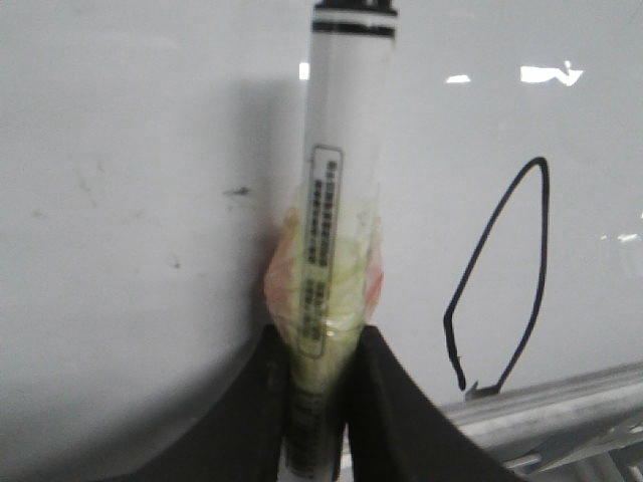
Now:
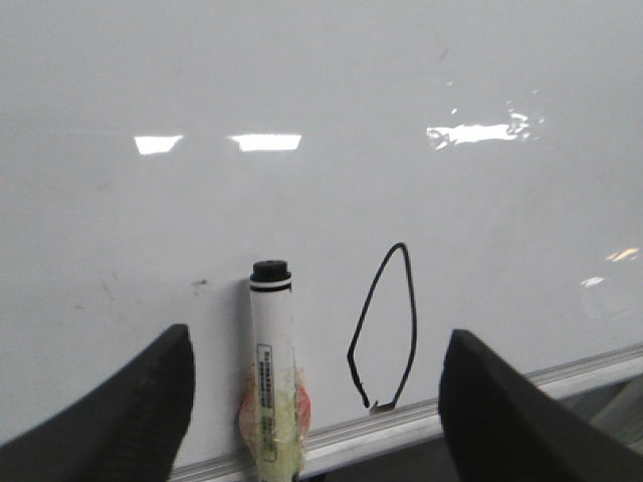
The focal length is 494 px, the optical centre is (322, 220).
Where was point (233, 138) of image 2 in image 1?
out of view
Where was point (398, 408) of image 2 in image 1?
[503, 393]
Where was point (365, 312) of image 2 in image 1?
[476, 258]
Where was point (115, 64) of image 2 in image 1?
out of view
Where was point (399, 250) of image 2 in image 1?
[537, 168]
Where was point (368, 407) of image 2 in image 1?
[463, 389]
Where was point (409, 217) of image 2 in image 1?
[560, 116]
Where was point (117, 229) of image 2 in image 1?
[102, 86]
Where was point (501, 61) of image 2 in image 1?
out of view
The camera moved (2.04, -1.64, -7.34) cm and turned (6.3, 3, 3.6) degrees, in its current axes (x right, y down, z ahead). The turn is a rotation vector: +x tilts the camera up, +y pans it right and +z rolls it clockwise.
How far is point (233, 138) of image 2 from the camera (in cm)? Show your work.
Same point in image 1: out of view, so can't triangulate
Depth by eye ≈ 18.7 cm
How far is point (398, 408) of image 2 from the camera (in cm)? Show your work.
Same point in image 1: (503, 393)
Lens distortion: small
Without the rotation = (503, 393) rotated by (-6.3, -3, -3.6) degrees = (494, 441)
Disparity in x = 494 - 398 = 96 px
Pixels from centre = 494 - 322 = 172 px
Depth = (focal length * move right - pixels from centre * move ahead) / disparity = (494 * 2.04 - 172 * (-7.34)) / 96 = (1007.76 - (-1262.48)) / 96 = 2270.24 / 96 = 23.6 cm
